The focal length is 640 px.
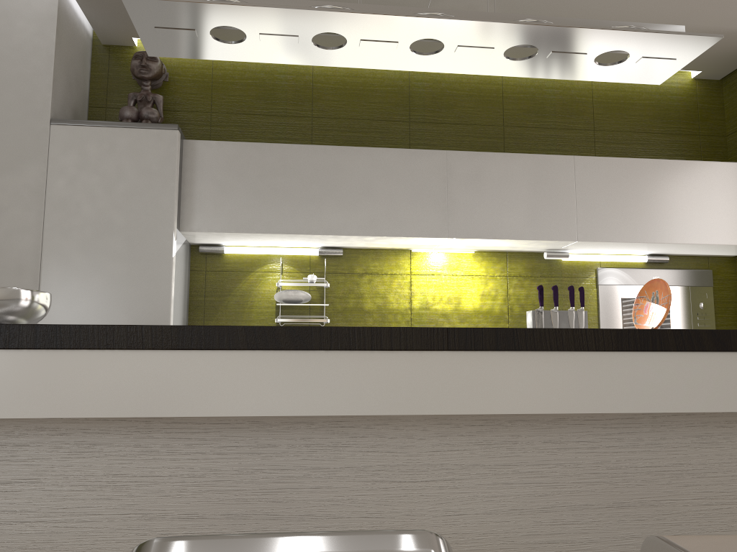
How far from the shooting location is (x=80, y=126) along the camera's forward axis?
9.03 feet

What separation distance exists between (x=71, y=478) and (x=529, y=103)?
9.65ft

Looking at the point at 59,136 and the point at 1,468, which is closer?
the point at 1,468

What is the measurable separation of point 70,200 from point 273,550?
237cm

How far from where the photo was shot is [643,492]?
167 centimetres

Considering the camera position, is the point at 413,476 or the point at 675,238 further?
the point at 675,238

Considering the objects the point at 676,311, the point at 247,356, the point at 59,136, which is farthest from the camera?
the point at 676,311

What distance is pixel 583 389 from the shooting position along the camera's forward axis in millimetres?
1474

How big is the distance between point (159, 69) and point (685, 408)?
2751 millimetres

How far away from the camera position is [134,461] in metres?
1.53

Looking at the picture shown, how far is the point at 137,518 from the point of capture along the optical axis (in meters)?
1.52

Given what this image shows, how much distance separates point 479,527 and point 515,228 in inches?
68.8

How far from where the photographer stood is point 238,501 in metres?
1.55

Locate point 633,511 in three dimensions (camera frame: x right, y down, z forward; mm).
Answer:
(690, 613, 1660)

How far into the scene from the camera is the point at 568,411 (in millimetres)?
1463

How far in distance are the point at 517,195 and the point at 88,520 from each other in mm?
2313

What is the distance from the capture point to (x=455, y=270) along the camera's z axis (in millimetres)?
3352

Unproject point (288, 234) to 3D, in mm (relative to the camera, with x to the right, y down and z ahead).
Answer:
(-370, -191, 2944)

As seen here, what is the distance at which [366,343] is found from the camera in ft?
4.67

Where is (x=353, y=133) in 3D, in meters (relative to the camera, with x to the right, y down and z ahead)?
(-0.08, -0.76, 3.38)

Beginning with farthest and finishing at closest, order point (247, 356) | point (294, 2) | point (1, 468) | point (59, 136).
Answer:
point (59, 136) → point (294, 2) → point (1, 468) → point (247, 356)

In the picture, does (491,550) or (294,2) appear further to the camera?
(294,2)

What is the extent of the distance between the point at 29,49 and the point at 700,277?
351 centimetres
